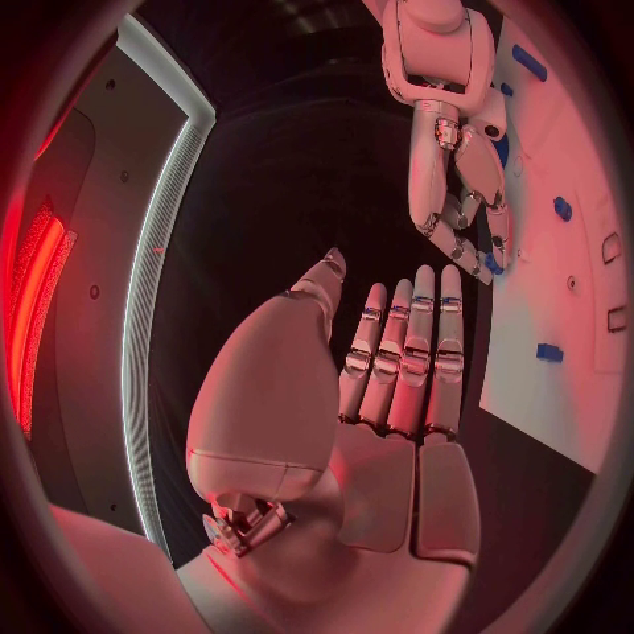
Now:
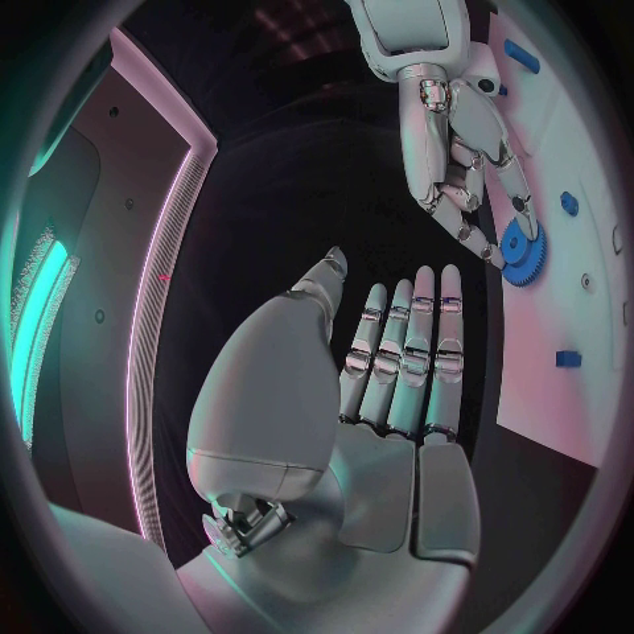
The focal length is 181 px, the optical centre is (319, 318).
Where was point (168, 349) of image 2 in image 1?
[163, 323]
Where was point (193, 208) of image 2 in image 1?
[189, 179]
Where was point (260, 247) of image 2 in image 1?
[259, 223]
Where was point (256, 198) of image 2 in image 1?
[256, 173]
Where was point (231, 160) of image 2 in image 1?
[230, 132]
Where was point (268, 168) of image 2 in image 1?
[269, 143]
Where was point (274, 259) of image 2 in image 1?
[272, 236]
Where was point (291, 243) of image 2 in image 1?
[290, 221]
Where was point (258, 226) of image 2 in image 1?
[256, 201]
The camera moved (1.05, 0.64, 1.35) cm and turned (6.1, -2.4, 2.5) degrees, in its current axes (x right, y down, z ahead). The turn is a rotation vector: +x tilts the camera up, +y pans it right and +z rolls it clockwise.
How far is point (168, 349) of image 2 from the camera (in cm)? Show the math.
In image 1: (163, 323)
Lens distortion: too large to triangulate
Depth ≈ 81.0 cm
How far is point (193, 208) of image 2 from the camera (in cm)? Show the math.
In image 1: (189, 179)
Lens distortion: too large to triangulate
Depth ≈ 102.8 cm
